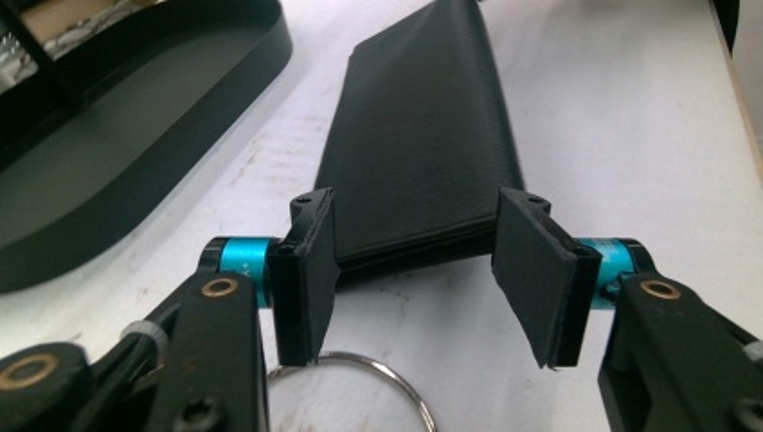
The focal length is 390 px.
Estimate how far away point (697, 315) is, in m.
0.063
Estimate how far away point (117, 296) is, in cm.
18.6
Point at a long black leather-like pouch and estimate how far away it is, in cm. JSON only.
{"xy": [416, 166], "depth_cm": 17.2}
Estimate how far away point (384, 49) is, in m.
0.264
